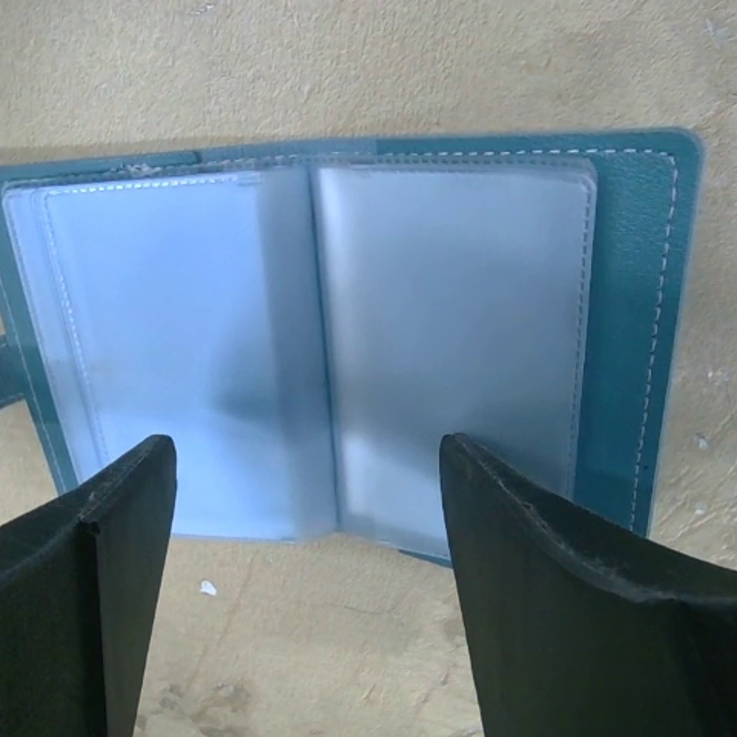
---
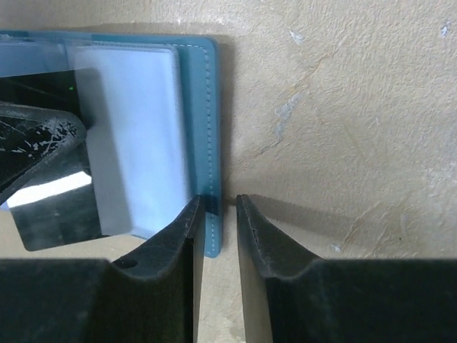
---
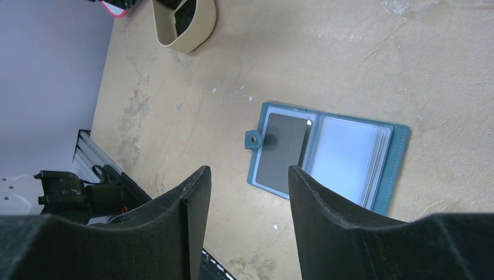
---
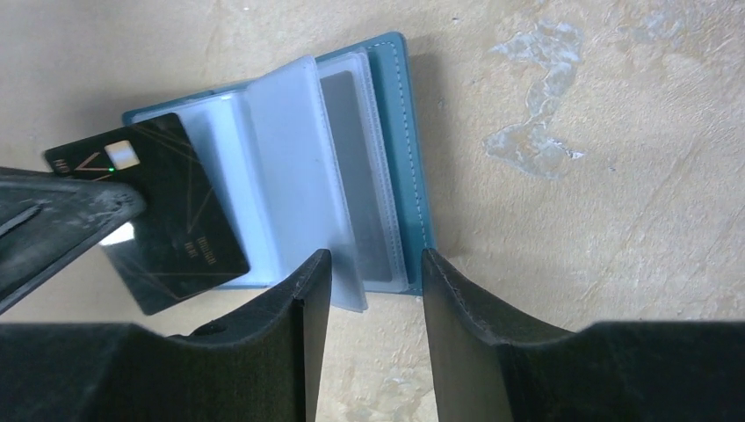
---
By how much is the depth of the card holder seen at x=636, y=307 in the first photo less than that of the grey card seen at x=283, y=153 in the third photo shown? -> 5.7 inches
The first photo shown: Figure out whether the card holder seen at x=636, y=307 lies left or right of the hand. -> right
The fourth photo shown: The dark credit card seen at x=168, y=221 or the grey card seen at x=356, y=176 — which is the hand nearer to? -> the grey card
